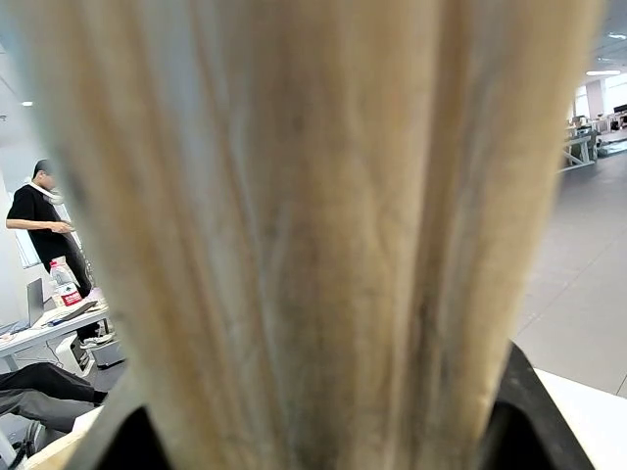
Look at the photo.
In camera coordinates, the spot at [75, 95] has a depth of 0.04 meters.
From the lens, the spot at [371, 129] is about 0.04 meters away.
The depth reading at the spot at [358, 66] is 0.04 meters.
